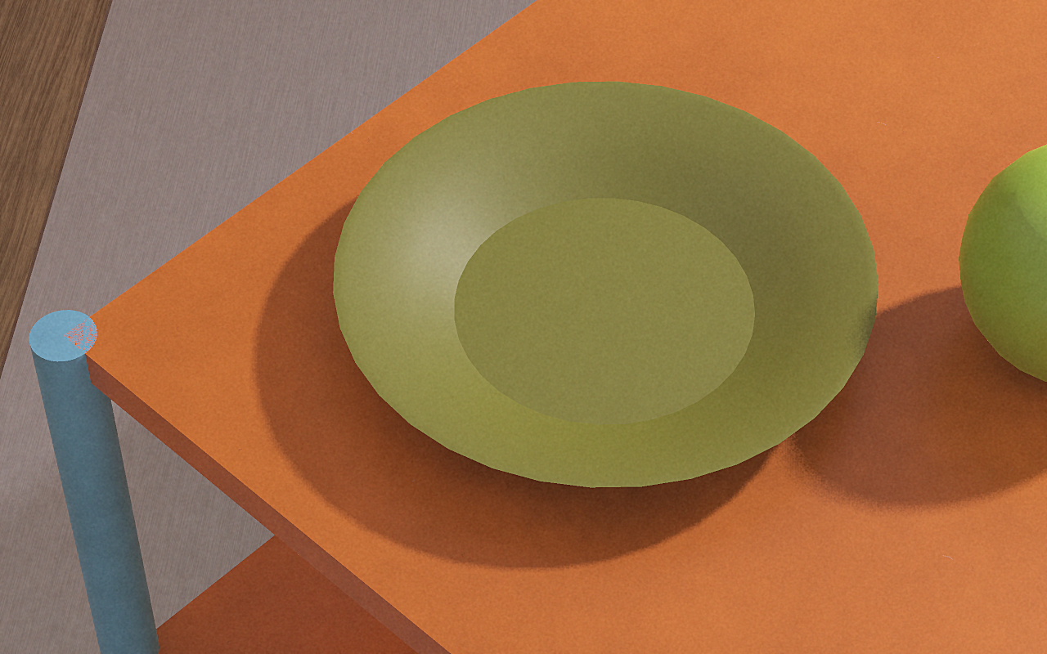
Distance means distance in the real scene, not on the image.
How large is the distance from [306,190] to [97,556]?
0.14m

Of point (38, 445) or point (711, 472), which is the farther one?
point (38, 445)

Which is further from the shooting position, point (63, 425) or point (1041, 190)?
point (63, 425)

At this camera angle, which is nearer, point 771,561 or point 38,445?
point 771,561

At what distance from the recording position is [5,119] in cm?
224.8

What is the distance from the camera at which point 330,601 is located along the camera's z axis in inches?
35.54

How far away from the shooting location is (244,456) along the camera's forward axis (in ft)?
2.41

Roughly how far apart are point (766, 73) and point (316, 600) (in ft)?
0.79

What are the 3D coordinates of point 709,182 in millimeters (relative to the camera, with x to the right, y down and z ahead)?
(56, -44, 791)

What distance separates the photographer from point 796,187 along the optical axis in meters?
0.78

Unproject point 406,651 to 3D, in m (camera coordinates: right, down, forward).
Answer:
(-0.040, 0.111, 0.889)

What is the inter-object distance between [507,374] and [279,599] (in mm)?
191

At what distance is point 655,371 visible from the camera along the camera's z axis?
2.460 feet

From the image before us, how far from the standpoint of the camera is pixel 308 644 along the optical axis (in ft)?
2.92

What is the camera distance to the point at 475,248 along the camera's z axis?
0.78 meters

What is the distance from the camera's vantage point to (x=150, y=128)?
1.07 m

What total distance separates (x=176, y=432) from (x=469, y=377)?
85mm
